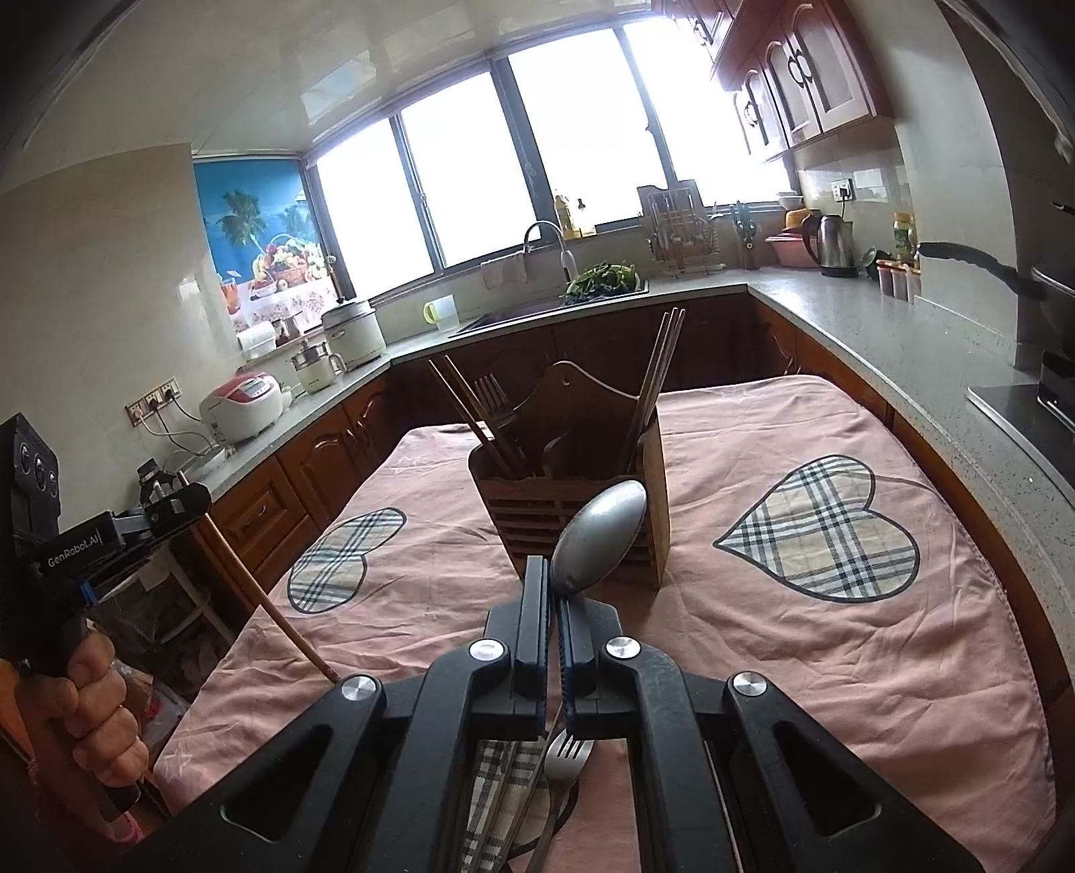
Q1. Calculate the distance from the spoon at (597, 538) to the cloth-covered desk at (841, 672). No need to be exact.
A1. Around 244 mm

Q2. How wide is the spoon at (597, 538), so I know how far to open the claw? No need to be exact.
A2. Around 18 mm

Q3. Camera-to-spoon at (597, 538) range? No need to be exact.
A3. Around 106 mm

